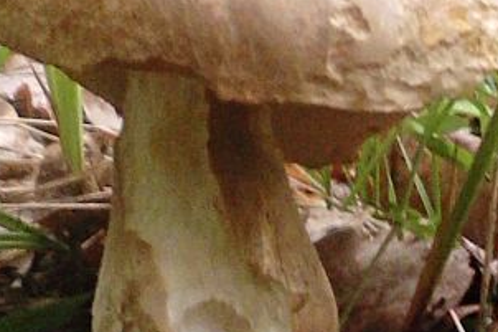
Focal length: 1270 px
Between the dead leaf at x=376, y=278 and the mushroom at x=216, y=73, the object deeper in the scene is the dead leaf.
